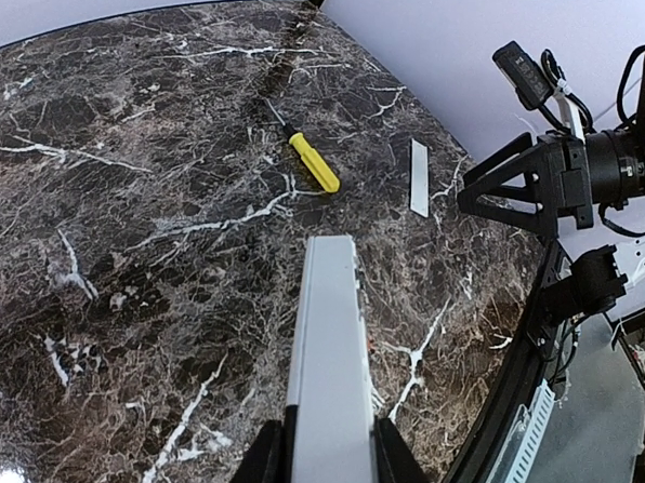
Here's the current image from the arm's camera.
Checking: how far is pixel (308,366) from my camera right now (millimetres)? 102 mm
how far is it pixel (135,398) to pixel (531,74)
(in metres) 0.379 m
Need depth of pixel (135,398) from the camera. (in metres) 0.234 m
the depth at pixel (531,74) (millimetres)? 226 mm
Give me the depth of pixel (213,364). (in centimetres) 27.5 cm
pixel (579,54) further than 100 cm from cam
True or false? false
